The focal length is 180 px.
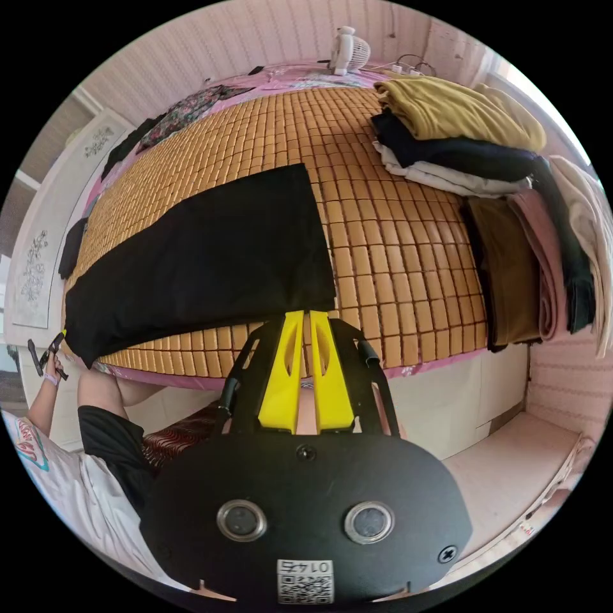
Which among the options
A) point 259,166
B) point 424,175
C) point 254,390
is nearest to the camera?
point 254,390

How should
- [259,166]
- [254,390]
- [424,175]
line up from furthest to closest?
[259,166] > [424,175] > [254,390]

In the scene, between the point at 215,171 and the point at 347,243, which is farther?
the point at 215,171

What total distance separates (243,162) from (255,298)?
0.934 ft

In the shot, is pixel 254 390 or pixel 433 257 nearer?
pixel 254 390

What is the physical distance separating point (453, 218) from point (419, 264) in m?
0.12

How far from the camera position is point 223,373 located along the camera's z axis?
21.9cm

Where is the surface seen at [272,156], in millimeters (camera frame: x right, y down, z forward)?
(-59, -287, 256)

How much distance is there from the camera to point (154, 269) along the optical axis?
0.783ft

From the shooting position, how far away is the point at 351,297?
20.6cm

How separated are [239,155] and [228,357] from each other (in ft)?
1.27

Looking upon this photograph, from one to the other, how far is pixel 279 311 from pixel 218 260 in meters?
0.12

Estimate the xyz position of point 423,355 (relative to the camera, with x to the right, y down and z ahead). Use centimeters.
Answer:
(14.4, 5.4, 18.6)

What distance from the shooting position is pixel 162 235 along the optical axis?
0.818 feet

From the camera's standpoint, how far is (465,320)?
0.18 metres

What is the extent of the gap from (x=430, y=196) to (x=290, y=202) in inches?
8.59

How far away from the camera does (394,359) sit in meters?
0.19

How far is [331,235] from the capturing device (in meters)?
0.22

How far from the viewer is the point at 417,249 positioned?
0.661ft

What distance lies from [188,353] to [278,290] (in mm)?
164

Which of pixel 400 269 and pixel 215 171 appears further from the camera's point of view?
pixel 215 171

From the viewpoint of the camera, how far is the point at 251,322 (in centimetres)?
21.7

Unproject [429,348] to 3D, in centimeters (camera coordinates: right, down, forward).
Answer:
(15.3, 4.6, 18.6)
